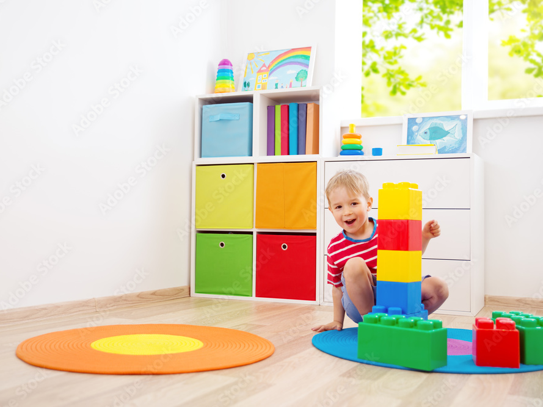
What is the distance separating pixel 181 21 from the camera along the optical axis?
9.12ft

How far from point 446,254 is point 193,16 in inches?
70.6

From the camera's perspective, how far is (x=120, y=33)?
7.74 ft

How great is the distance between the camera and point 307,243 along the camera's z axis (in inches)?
100

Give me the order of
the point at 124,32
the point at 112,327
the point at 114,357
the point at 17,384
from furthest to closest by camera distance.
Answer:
the point at 124,32
the point at 112,327
the point at 114,357
the point at 17,384

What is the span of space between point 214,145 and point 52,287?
3.71ft

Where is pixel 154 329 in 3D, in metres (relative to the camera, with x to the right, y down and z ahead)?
(-0.38, 0.41, 1.74)

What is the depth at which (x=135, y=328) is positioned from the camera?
5.76ft

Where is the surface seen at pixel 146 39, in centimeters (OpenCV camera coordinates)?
(-59, -78, 252)

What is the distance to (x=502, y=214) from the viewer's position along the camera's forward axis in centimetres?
257

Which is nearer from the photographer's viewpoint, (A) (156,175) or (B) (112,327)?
(B) (112,327)

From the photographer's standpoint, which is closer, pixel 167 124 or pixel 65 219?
pixel 65 219

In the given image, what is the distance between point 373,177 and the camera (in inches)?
95.6

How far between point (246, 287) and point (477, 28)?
6.04 feet

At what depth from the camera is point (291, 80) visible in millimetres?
2864

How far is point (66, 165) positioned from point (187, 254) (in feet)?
2.96

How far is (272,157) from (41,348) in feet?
4.94

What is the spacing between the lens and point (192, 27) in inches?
112

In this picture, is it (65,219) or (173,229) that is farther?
(173,229)

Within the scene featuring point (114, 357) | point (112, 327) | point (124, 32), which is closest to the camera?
point (114, 357)

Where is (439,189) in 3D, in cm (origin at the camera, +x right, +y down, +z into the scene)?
(73, -6, 232)

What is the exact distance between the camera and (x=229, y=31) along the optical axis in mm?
3161

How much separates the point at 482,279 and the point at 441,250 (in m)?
0.36
